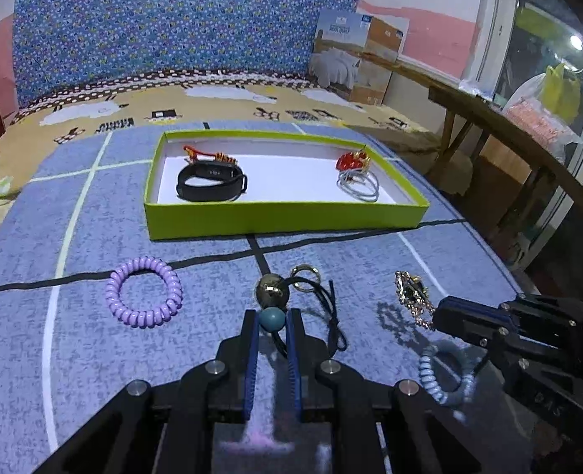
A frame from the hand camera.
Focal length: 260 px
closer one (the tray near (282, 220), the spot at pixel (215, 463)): The spot at pixel (215, 463).
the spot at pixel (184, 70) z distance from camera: 103 centimeters.
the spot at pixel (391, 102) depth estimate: 130 centimeters.
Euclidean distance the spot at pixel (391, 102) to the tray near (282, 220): 148 centimeters.
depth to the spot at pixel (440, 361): 15 centimeters.
